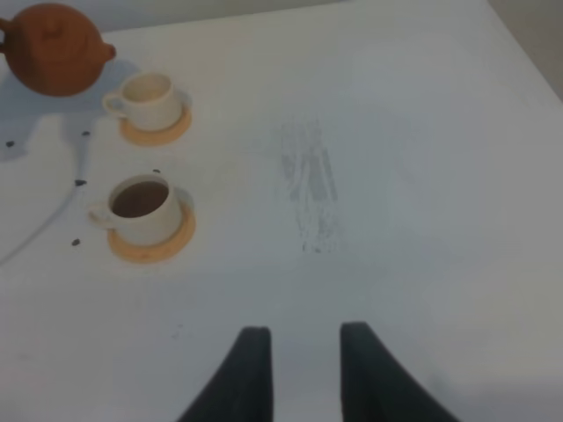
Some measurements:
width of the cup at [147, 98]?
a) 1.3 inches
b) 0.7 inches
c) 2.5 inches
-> c) 2.5 inches
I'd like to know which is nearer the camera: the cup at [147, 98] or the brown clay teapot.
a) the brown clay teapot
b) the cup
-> a) the brown clay teapot
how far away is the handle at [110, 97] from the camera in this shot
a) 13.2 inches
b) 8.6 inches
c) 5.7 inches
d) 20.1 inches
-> d) 20.1 inches
